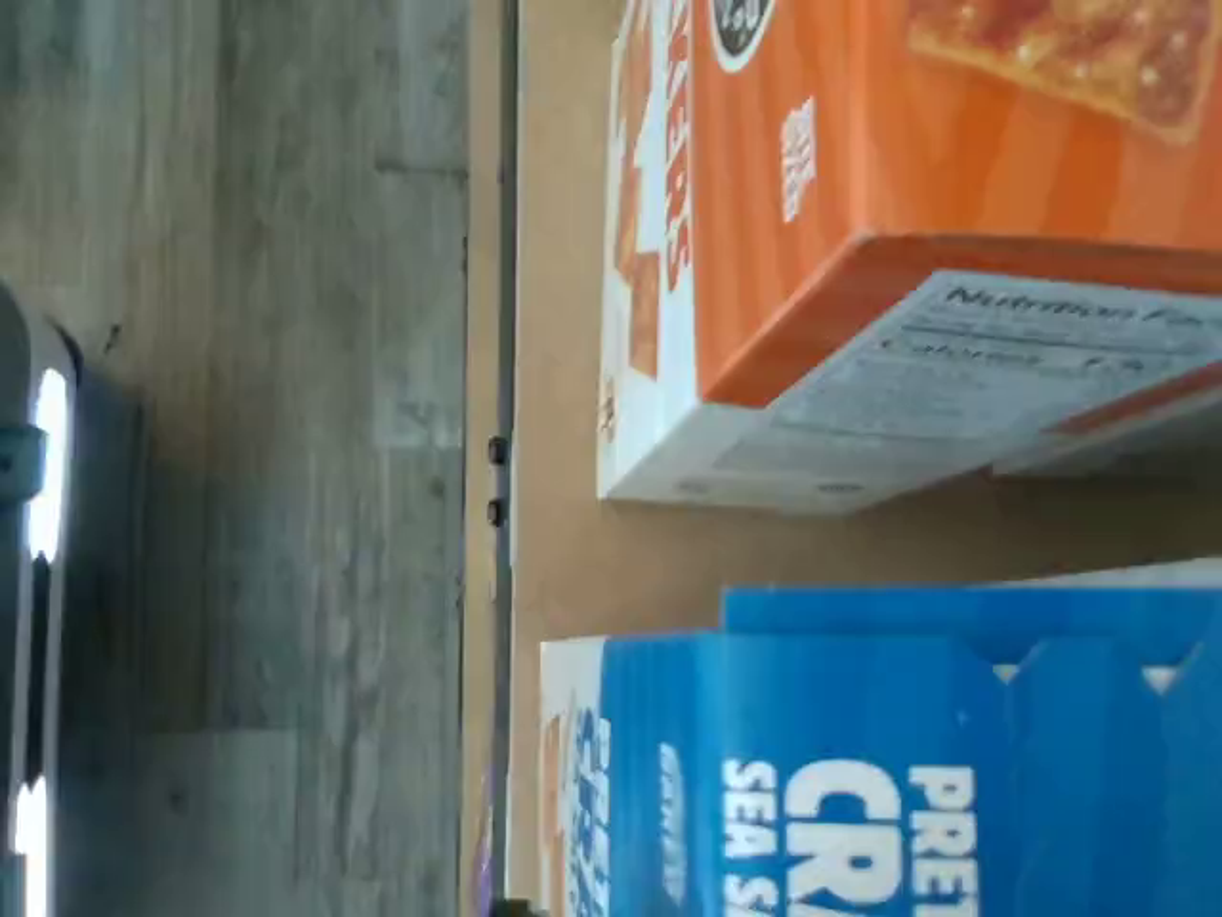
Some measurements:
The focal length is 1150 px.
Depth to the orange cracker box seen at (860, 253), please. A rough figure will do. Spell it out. Thirteen centimetres
